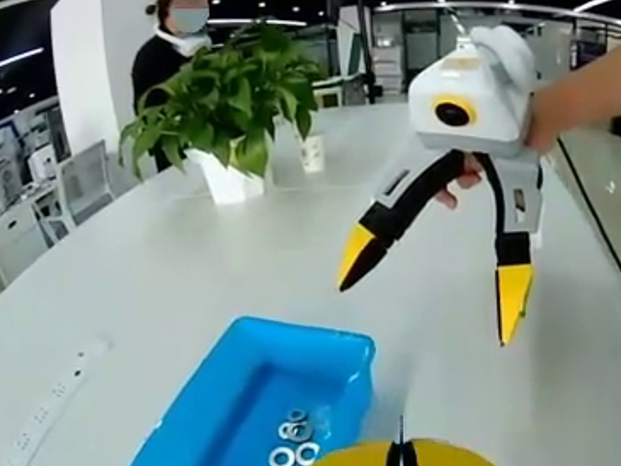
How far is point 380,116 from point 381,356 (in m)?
1.22

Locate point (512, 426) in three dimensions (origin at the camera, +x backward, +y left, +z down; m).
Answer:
(-0.194, -0.136, 0.135)

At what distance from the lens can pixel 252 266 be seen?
47.3 centimetres

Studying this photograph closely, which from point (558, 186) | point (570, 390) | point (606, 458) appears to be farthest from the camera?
point (558, 186)

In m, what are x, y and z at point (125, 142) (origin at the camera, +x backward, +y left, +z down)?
(-0.588, 0.350, -0.172)

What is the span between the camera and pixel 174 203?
0.81 meters

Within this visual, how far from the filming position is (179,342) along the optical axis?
360 mm

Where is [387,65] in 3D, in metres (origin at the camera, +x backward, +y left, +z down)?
(-5.554, -1.140, -2.875)

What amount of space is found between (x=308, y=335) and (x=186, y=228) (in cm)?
45.8

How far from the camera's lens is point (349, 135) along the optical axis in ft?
3.59

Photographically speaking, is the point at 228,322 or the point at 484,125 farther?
the point at 228,322

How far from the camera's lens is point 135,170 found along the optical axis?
564mm

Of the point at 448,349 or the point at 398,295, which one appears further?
the point at 398,295

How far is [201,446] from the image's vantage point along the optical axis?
0.23 meters

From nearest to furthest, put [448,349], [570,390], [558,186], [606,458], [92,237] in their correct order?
[606,458] → [570,390] → [448,349] → [558,186] → [92,237]

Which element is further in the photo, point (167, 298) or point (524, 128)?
point (167, 298)

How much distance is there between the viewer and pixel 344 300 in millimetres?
369

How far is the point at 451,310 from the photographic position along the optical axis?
0.32 m

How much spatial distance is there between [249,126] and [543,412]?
0.57 m

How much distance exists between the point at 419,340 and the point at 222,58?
59.1cm

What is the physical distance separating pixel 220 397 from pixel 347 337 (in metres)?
0.12

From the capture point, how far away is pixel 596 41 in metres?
3.67

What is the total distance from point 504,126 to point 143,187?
1081 mm
